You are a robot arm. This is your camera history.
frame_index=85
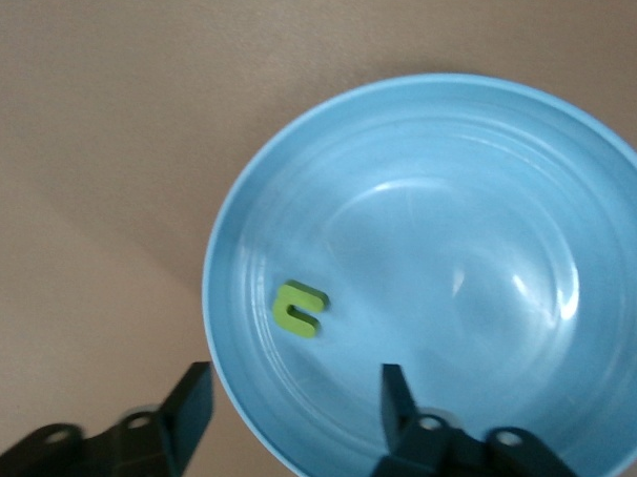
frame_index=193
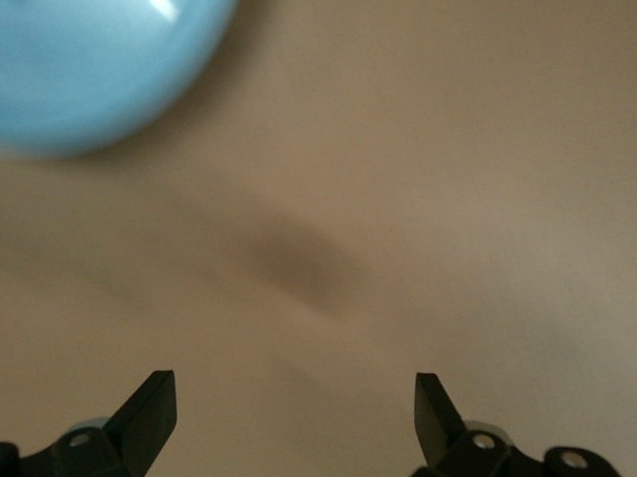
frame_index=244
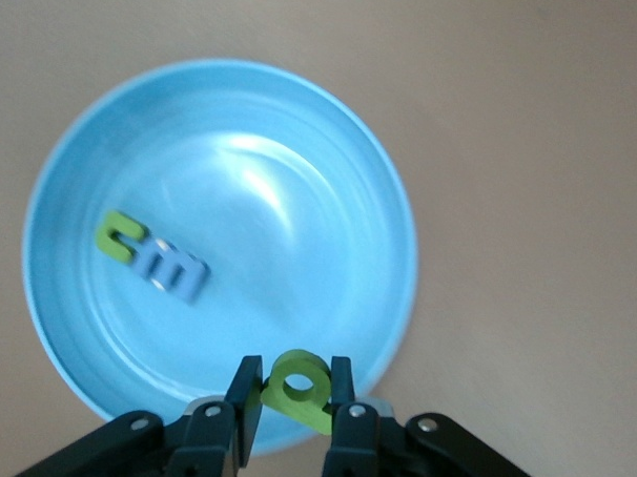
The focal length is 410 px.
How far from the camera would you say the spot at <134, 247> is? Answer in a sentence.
The spot at <134, 247> lies at roughly 0.22 m from the camera.
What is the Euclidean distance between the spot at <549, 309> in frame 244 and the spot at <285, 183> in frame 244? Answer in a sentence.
The straight-line distance between the spot at <549, 309> in frame 244 and the spot at <285, 183> in frame 244 is 0.16 m.
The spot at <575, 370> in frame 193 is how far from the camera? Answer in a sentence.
The distance from the camera to the spot at <575, 370> in frame 193 is 0.22 m.
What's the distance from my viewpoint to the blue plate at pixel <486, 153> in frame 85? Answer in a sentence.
The distance from the camera to the blue plate at pixel <486, 153> in frame 85 is 0.17 m.
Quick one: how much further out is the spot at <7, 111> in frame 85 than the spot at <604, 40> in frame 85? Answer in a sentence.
The additional distance from the camera to the spot at <7, 111> in frame 85, beyond the spot at <604, 40> in frame 85, is 0.06 m.
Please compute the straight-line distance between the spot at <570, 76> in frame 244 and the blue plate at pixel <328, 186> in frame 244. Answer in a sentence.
The spot at <570, 76> in frame 244 and the blue plate at pixel <328, 186> in frame 244 are 0.15 m apart.
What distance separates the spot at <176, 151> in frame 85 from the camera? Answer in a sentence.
The z-distance from the camera to the spot at <176, 151> in frame 85 is 0.20 m.
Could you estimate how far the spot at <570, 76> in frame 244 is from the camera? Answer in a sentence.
The distance from the camera to the spot at <570, 76> in frame 244 is 0.23 m.
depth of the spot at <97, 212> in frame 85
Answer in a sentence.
The scene depth at the spot at <97, 212> in frame 85 is 0.22 m.
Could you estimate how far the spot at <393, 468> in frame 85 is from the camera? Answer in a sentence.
From the lens, the spot at <393, 468> in frame 85 is about 0.09 m away.
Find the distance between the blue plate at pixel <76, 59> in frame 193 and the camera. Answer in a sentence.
The photo places the blue plate at pixel <76, 59> in frame 193 at a depth of 0.18 m.
